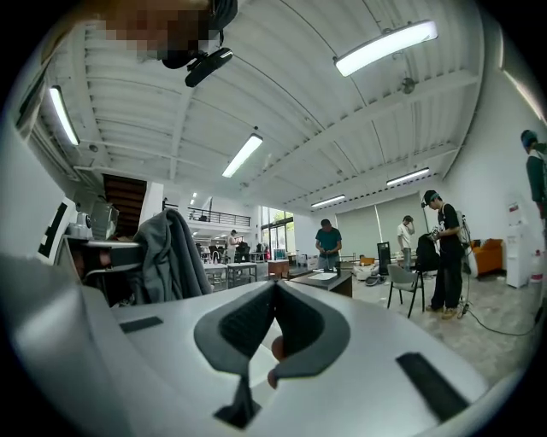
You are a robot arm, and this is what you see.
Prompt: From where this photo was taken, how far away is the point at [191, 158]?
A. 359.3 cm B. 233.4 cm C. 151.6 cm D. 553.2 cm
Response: B

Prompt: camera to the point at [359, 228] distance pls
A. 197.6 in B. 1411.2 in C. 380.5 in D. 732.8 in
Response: A

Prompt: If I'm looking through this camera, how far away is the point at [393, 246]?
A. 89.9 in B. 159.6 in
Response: B

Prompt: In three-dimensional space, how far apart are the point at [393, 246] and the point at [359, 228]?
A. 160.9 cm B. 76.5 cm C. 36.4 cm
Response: A

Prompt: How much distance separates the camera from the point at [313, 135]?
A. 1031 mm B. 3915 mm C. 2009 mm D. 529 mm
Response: C

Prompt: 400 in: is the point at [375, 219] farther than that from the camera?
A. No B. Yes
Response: A

